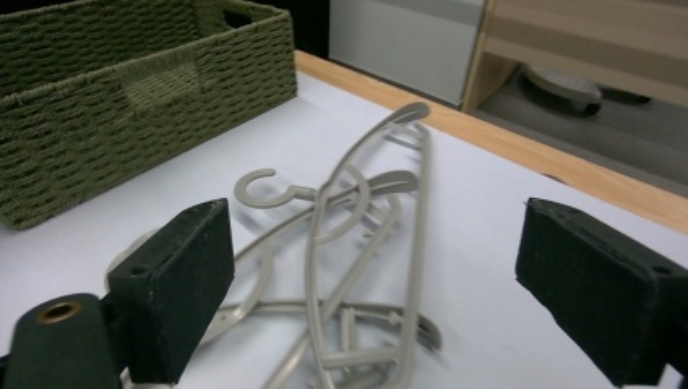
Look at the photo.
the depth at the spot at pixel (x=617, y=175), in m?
Maybe 0.430 m.

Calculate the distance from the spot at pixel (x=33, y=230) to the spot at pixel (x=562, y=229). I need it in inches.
17.6 in

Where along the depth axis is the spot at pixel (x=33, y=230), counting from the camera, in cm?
The camera is 34.8 cm from the spot at pixel (x=33, y=230).

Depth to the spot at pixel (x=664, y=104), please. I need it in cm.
167.1 cm.

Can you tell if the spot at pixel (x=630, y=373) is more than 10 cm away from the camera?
Nope.

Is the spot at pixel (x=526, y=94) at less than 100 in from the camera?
Yep.

